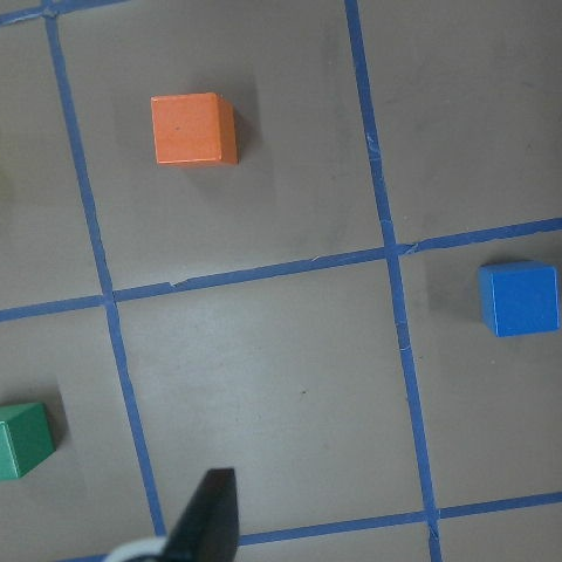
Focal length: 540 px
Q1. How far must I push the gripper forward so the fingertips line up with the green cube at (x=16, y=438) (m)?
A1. 0.272 metres

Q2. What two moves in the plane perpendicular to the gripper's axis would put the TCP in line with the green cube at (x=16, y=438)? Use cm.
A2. left: 29.2 centimetres / down: 10.2 centimetres

